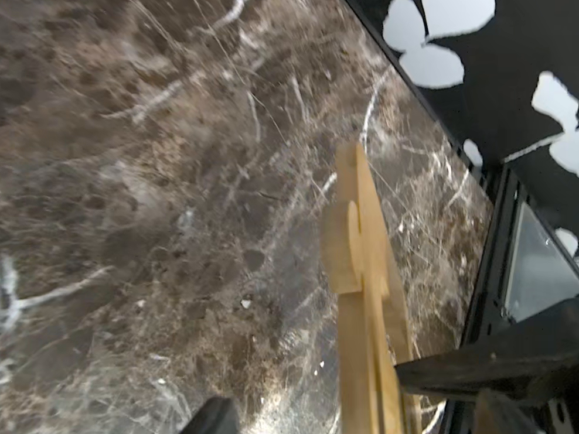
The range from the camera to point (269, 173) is 0.33 m.
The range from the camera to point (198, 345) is 0.27 m.
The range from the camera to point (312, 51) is 0.38 m.
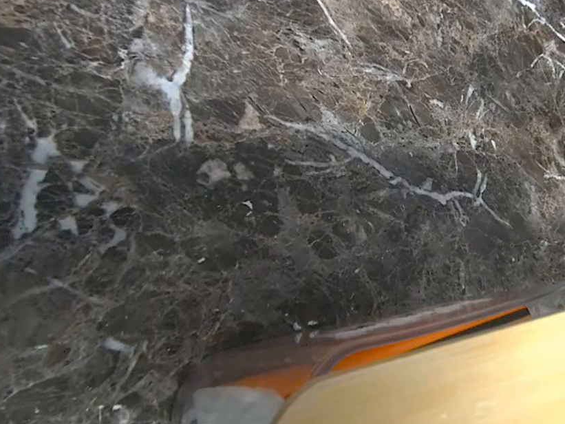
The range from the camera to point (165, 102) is 0.24 m.
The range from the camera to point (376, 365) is 0.12 m.
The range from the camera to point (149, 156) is 0.23 m.
